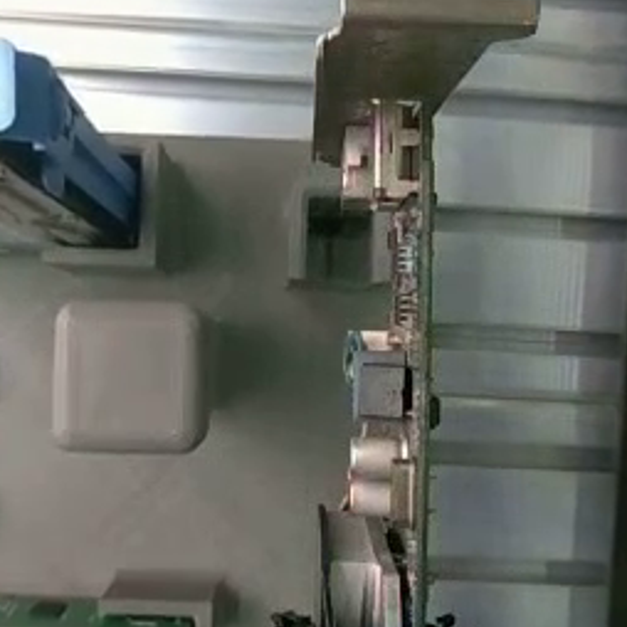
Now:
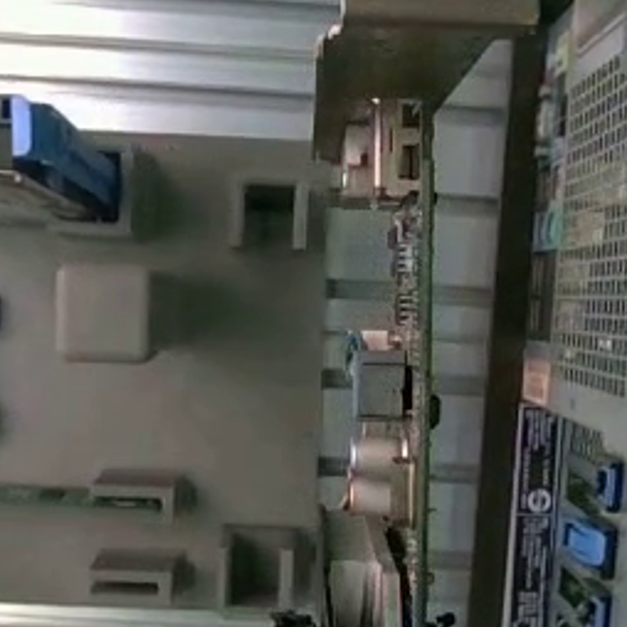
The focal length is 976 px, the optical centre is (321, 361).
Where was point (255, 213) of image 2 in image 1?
[319, 237]
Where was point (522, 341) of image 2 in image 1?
out of view
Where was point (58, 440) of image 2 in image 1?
[56, 536]
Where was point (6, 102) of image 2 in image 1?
out of view
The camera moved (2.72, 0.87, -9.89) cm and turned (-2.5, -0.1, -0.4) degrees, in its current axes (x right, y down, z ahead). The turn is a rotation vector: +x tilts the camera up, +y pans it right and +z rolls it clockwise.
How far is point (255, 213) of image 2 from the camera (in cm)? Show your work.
In image 1: (319, 237)
Lens distortion: small
With the camera's turn undone = (319, 237) rotated by (2.5, 0.1, 0.4) degrees = (322, 193)
Shift in x = 322 - 255 = 67 px
Pixels from centre = 322 - 321 = 1 px
Depth = (focal length * move right - pixels from centre * move ahead) / shift = (976 * 2.72 - 1 * (-9.89)) / 67 = (2654.72 - (-9.89)) / 67 = 2664.61 / 67 = 39.8 cm
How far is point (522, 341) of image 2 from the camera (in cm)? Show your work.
In image 1: out of view, so can't triangulate
Depth: about 41.6 cm
